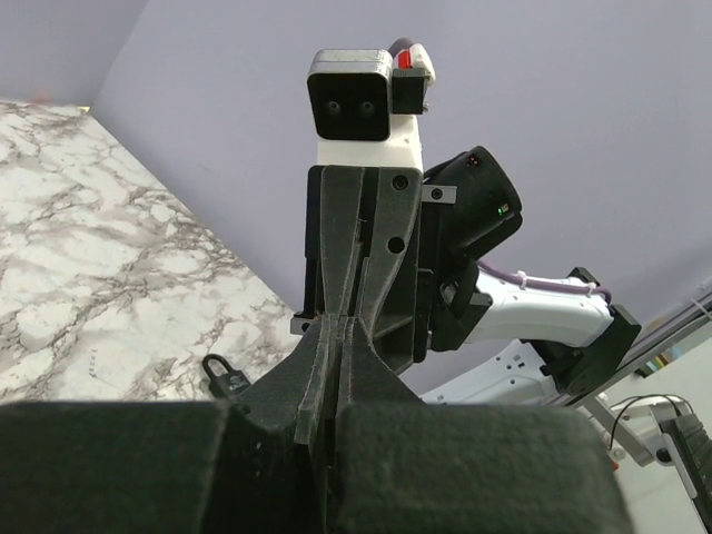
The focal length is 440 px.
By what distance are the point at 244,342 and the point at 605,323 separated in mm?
507

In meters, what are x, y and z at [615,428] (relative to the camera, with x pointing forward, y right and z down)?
(0.766, 0.454, 0.278)

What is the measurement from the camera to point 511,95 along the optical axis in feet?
2.259

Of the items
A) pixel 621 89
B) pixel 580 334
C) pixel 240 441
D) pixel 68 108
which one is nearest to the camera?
pixel 240 441

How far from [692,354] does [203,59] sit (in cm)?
320.8

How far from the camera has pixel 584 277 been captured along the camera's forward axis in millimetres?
480

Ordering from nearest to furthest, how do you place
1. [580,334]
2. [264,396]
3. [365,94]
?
[264,396] → [365,94] → [580,334]

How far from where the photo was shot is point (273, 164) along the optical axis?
0.816 meters

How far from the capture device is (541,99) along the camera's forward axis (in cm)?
68.0

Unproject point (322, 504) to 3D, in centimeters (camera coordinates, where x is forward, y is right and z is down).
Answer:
(7.5, -0.7, 4.0)

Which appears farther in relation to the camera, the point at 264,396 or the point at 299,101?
the point at 299,101

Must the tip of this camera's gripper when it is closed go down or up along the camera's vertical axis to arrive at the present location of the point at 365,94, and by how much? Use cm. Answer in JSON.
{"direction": "up", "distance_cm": 10.8}

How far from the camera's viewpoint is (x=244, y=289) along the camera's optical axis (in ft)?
2.605

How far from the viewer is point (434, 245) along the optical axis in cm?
24.4

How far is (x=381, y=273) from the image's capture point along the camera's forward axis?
0.196 metres

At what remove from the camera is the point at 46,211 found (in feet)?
1.957

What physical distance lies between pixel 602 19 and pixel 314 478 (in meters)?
0.781

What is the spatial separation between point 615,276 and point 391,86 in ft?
2.184

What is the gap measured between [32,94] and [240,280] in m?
0.475

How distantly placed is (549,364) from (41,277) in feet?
2.002

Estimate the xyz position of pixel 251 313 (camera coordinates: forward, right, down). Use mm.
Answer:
(762, -188, 71)

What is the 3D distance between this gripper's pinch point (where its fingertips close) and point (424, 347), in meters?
0.097

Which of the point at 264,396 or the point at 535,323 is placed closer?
the point at 264,396

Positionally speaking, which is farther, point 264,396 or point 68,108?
point 68,108

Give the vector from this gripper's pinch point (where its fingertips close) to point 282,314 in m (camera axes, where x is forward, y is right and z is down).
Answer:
(0.674, -0.140, 0.060)

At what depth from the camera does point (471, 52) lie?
2.246 ft

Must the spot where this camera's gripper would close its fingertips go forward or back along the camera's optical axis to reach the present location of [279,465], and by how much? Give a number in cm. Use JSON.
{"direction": "back", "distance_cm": 10.0}
